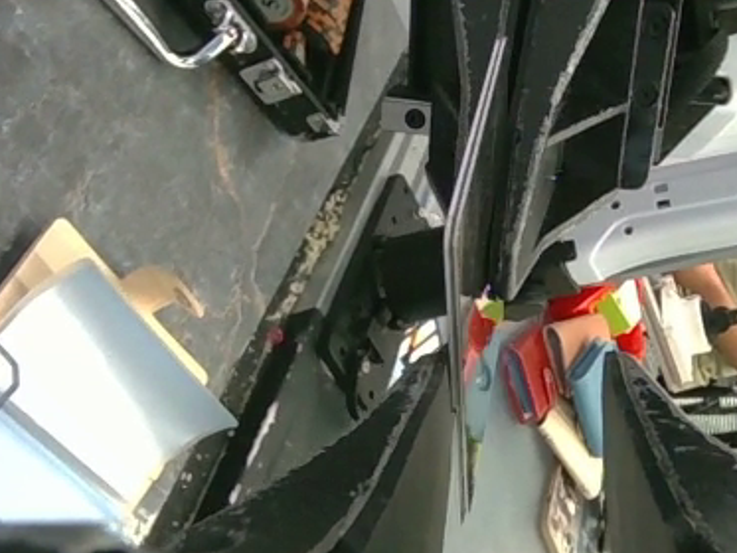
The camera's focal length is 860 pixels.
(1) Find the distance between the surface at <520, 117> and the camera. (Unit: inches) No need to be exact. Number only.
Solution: 7
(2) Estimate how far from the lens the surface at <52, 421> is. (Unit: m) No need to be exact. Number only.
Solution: 0.35
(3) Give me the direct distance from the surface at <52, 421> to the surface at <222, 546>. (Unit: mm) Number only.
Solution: 297
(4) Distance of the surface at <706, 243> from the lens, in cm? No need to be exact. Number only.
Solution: 50
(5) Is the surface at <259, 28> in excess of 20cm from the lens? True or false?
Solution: True.
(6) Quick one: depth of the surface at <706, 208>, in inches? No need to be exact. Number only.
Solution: 19
